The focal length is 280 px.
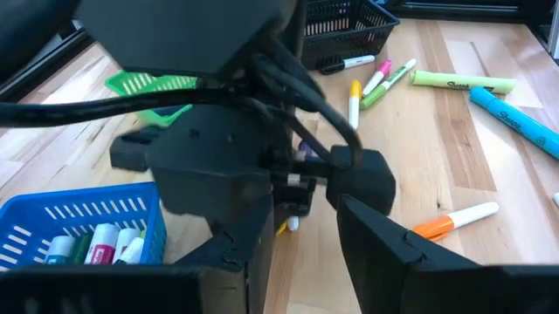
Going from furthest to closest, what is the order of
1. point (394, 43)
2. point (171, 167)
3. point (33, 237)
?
point (394, 43) → point (33, 237) → point (171, 167)

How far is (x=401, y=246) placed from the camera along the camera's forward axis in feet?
0.218

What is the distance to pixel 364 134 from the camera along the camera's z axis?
1.040ft

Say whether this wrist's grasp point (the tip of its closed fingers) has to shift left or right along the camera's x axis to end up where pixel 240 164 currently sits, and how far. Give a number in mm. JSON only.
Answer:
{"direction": "left", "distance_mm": 27}

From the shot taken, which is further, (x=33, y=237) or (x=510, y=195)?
(x=510, y=195)

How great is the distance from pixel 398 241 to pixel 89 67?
1.678 feet

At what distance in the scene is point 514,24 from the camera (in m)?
0.476

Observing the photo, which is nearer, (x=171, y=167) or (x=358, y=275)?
(x=358, y=275)

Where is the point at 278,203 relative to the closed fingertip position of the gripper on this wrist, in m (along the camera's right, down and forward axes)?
(-0.012, 0.007, 0.061)

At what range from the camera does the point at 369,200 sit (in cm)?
15.5

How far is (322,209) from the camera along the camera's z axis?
0.846ft

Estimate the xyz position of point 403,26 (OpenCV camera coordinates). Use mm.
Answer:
(210, -230, 484)

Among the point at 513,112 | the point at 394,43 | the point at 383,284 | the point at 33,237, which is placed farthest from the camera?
the point at 394,43

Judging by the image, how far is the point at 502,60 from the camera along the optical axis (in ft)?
1.336

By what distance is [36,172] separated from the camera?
0.977ft

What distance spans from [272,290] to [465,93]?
0.336 metres

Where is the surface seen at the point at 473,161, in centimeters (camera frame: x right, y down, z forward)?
(19.8, 0.2, 28.8)

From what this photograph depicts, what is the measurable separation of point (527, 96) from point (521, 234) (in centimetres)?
21.4

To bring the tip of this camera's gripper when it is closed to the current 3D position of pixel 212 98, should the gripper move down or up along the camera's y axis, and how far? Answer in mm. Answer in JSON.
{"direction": "up", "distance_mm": 48}

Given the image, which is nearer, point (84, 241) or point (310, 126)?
point (84, 241)

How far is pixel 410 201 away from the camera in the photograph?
26.1 cm

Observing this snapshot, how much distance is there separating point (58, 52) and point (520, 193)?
62.6cm

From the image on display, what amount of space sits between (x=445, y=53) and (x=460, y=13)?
0.421 ft

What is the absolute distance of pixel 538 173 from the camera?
27.6cm

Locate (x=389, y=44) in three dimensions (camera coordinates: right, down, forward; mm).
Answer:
(171, -184, 446)

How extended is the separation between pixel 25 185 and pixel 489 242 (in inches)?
17.34

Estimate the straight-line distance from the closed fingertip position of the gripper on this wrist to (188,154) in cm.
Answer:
5.4
